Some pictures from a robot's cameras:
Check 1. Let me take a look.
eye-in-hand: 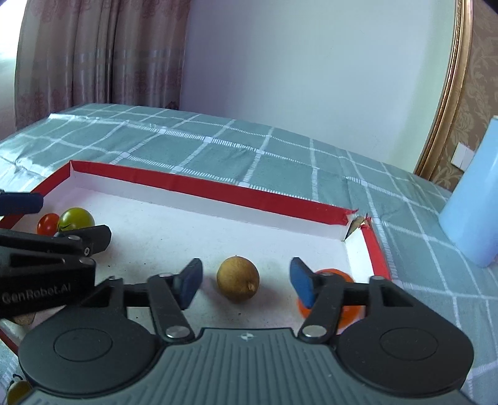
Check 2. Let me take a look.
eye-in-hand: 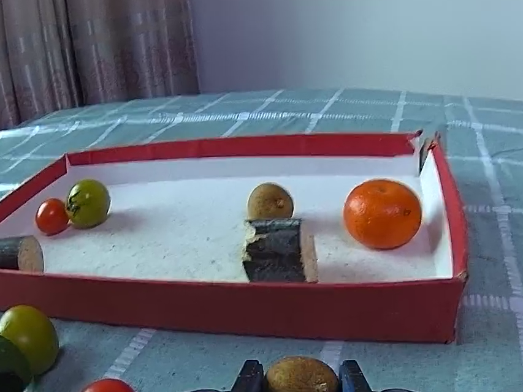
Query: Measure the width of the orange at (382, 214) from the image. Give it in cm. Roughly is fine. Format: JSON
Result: {"estimate_cm": 5}
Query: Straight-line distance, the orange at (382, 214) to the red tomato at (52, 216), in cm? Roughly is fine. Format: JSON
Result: {"estimate_cm": 24}
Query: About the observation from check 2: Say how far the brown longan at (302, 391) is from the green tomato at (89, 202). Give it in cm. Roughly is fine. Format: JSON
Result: {"estimate_cm": 25}
